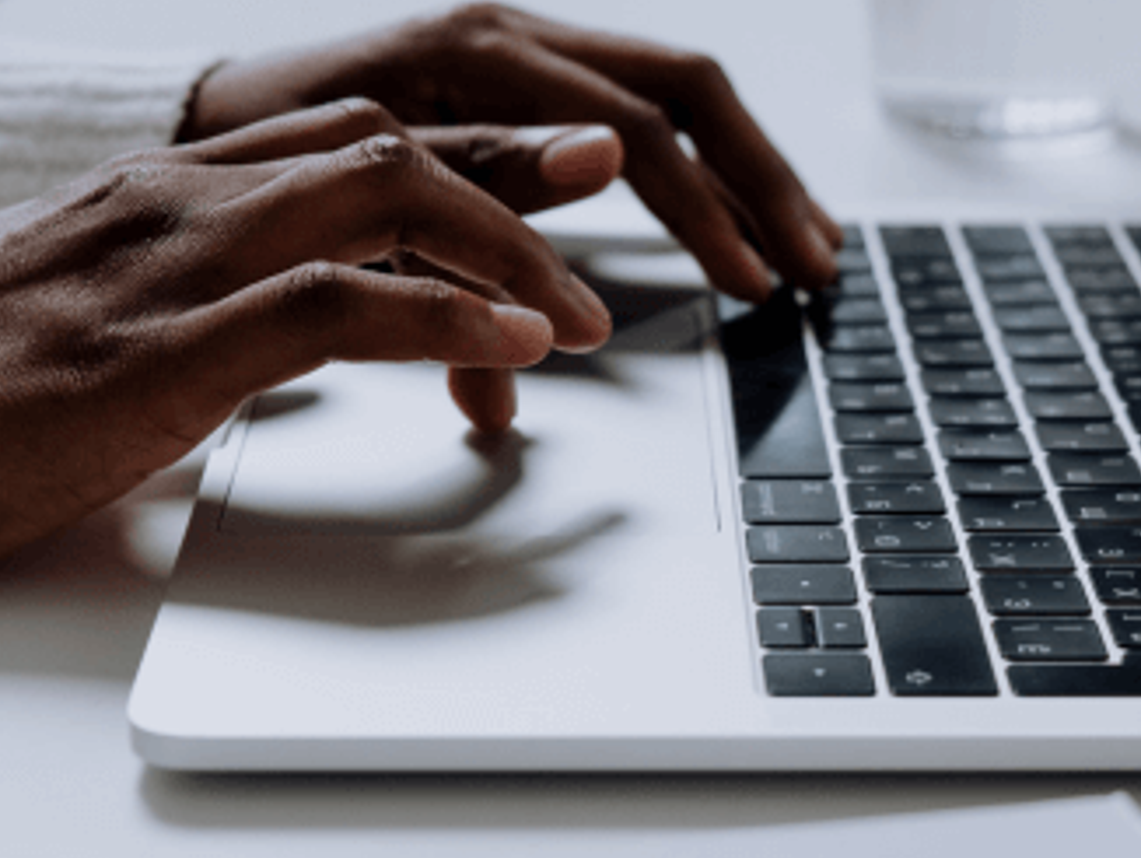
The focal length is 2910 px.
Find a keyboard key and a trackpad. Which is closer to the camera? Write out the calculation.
Keyboard key: at (1132, 677), depth ≈ 43.1 cm
Trackpad: at (505, 481), depth ≈ 48.6 cm
Comparison: 43.1 < 48.6
Closer to the camera: keyboard key
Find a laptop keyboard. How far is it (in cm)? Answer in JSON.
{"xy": [1030, 485], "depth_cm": 48.5}
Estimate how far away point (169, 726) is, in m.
0.416
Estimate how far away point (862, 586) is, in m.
0.453
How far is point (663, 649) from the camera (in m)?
0.436
